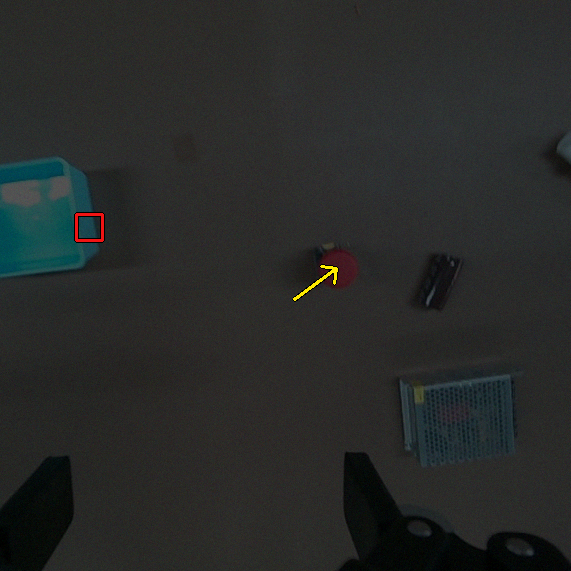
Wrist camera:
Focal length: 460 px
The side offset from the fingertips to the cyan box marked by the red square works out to 15 cm to the left.
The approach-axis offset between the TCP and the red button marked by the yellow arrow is 29 cm.
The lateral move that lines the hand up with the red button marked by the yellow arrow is 11 cm to the right.
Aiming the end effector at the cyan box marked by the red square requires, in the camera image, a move up.
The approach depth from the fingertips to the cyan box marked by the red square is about 34 cm.
